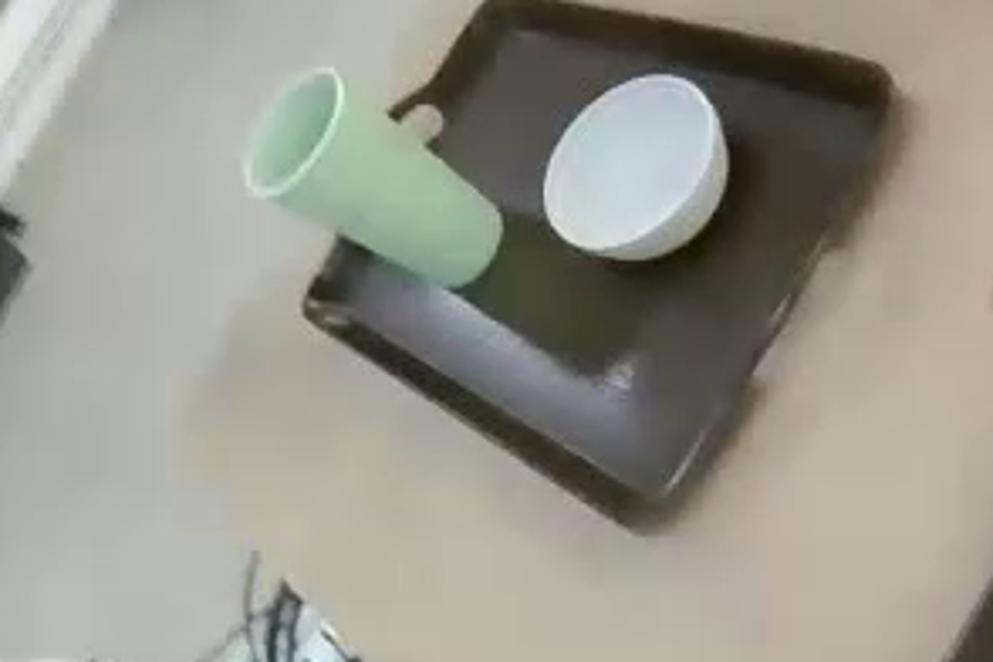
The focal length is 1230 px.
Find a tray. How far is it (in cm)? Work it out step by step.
Pixel: (596, 366)
Edge pixels: (474, 425), (700, 29)
Apparent size = sqrt((700 - 474)^2 + (425 - 29)^2) = 456 px
Actual size ≈ 28.6 cm
Distance = focal length * actual size / apparent size = 1230 * 28.6 / 456 = 77.1 cm
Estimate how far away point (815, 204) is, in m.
0.64
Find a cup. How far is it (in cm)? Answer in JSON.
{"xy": [332, 160], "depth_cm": 68.2}
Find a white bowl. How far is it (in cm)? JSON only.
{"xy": [633, 187], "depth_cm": 68.5}
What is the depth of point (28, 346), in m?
3.32
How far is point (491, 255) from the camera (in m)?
0.79
